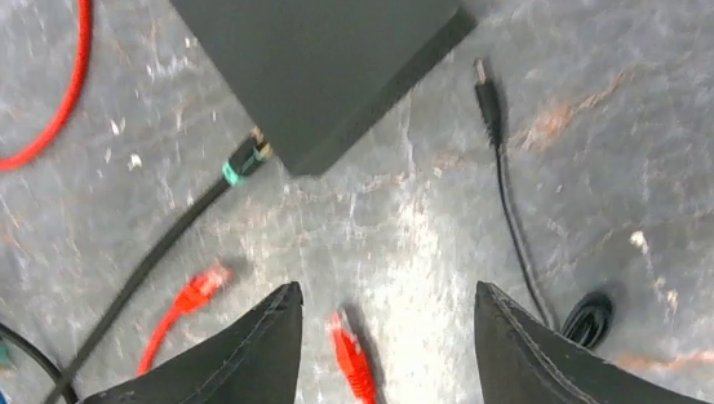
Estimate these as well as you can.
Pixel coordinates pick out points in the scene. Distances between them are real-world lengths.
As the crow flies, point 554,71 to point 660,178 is 57 mm.
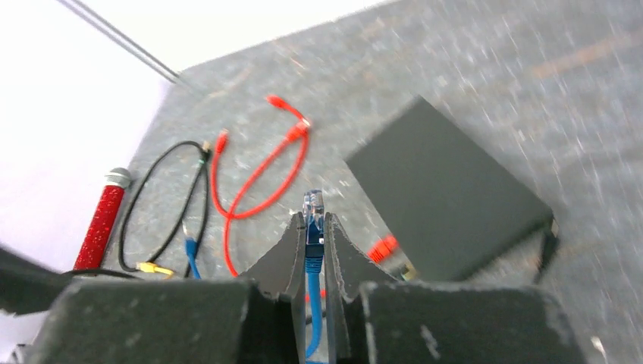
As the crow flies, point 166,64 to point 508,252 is 923 mm.
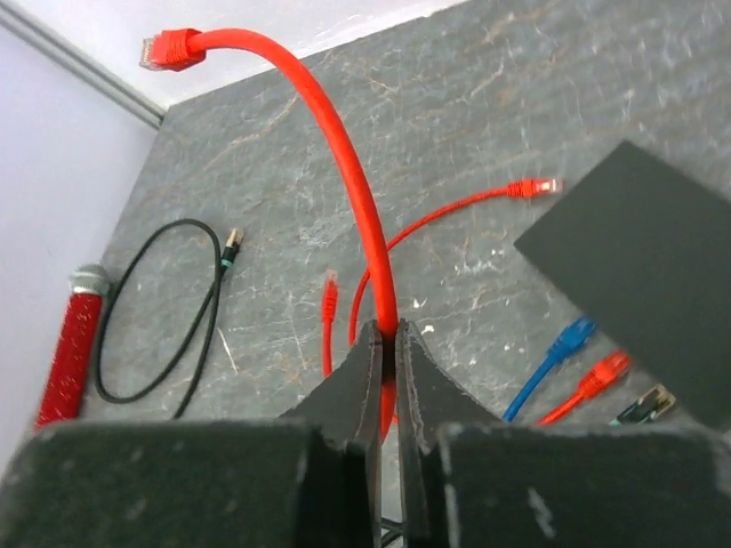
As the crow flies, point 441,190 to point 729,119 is 208 mm.
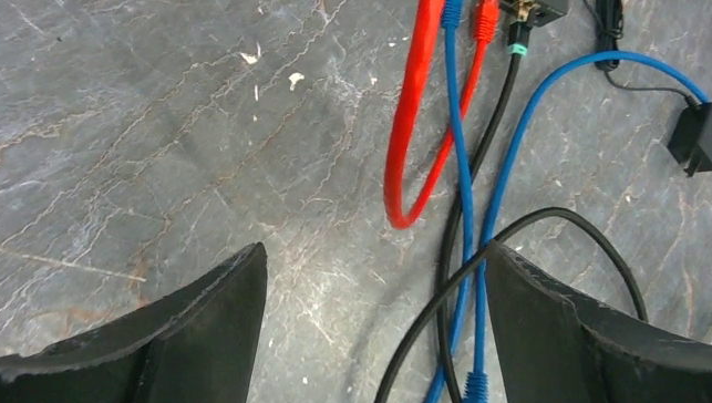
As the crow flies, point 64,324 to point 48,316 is 7 mm.
